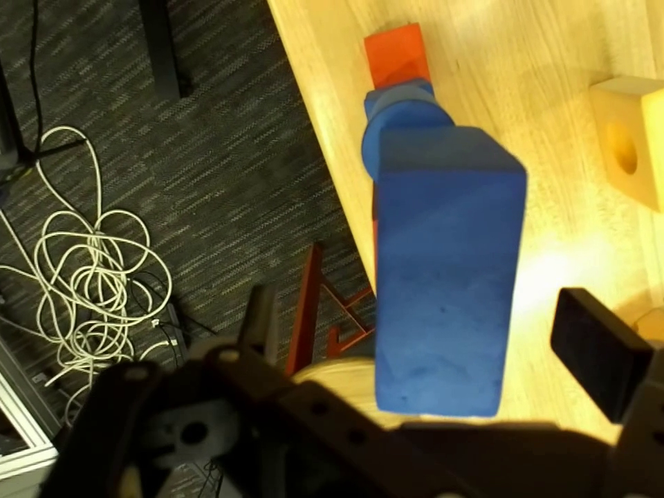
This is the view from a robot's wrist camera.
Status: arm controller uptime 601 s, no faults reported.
Is the spot near (448, 277) farther from the camera than the spot at pixel (73, 46)?
Answer: no
Can you tell how far the spot at pixel (22, 179) is from the camera (m)?
Answer: approximately 1.456 m
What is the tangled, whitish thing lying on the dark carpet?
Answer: It's a loosely coiled cable.
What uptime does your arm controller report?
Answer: 601 s
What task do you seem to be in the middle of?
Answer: Stacking or picking up blocks
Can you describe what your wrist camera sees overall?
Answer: I'm looking down at a light wooden table with blue, red and yellow blocks on it, and my black gripper is at the bottom of the view. Beyond the table's edge is a dark patterned carpet with a messy coil of pale cable on it.
